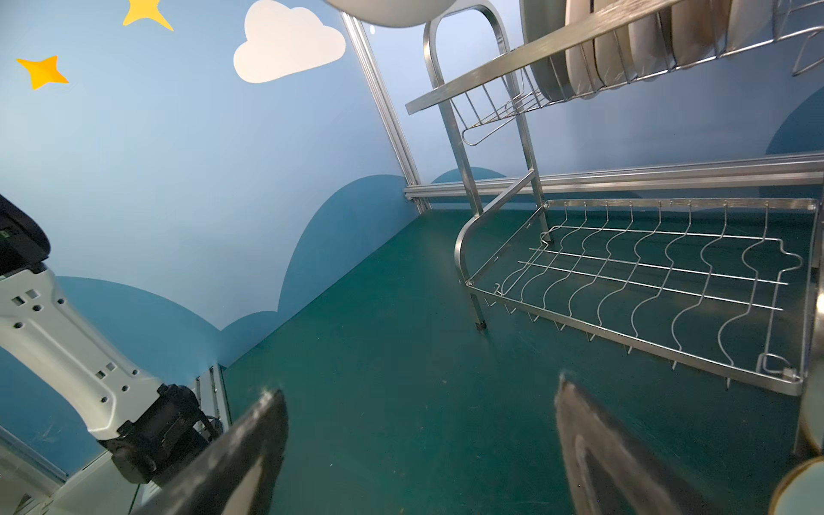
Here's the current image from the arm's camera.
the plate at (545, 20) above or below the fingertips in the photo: above
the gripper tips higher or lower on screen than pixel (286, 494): higher
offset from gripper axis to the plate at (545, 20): right 3.8 inches, up 5.1 inches
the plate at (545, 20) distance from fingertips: 10.1 inches
